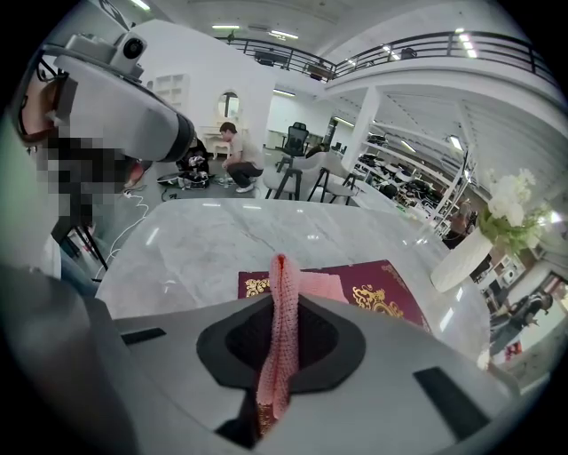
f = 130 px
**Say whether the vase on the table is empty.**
No, it holds flowers.

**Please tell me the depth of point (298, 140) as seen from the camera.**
Around 9.9ft

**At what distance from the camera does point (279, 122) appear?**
Around 12.6ft

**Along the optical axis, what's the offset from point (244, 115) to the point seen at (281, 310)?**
Around -7.6ft

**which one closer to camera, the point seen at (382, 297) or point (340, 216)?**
The point seen at (382, 297)

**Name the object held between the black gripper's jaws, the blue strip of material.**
The strip is pink, not blue; it looks like folded textured fabric.

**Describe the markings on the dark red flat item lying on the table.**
It has ornate gold decorative designs on a dark red background.

